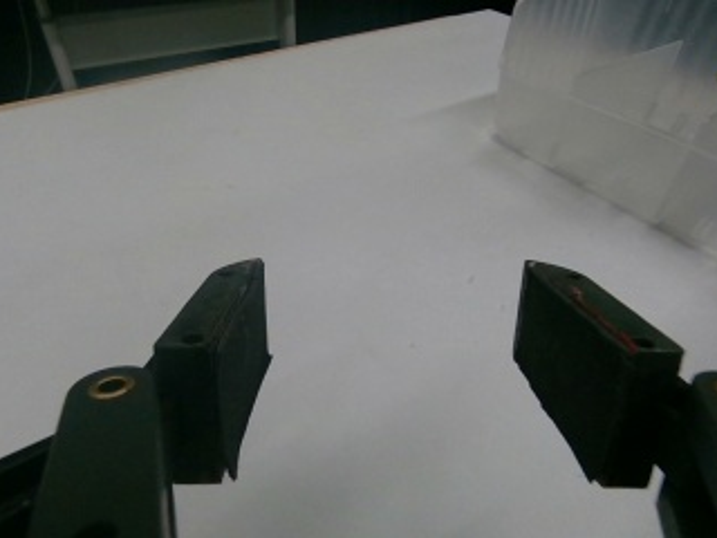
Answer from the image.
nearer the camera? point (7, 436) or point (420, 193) Between point (420, 193) and point (7, 436), the nearer to the camera turns out to be point (7, 436).
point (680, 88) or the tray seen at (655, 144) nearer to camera Out of point (680, 88) and the tray seen at (655, 144), closest to the camera is the tray seen at (655, 144).
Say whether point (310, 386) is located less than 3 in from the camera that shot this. No
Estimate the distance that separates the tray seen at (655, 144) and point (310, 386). The actual distance between the tray seen at (655, 144) and point (310, 386) is close to 8.9 in.
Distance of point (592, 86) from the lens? From the viewpoint of this photo, point (592, 86) is 12.4 in away.
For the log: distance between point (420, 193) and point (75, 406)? Point (420, 193) and point (75, 406) sit about 10.3 in from each other.
